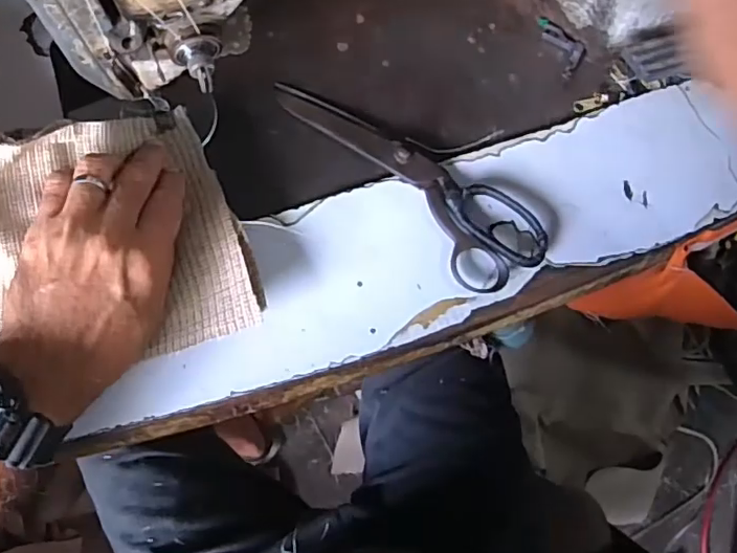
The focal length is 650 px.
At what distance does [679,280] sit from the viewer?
447 millimetres

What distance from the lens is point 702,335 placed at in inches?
45.87

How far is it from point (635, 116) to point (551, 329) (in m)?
0.712

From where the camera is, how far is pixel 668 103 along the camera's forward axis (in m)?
0.415

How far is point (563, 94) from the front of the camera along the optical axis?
16.54 inches

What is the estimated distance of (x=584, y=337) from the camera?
1075mm

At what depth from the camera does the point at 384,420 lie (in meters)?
0.599

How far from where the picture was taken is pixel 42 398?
0.970 ft

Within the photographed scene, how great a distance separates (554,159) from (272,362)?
0.219 meters

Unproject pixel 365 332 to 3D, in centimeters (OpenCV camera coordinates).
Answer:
(-0.2, 3.2, 37.3)

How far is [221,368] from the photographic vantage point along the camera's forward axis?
1.185 feet

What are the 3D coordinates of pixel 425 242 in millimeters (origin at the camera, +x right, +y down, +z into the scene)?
(34, -20, 385)

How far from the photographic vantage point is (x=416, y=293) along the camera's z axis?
1.245 ft

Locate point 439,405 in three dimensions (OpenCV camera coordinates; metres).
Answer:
(0.067, 0.112, 0.565)
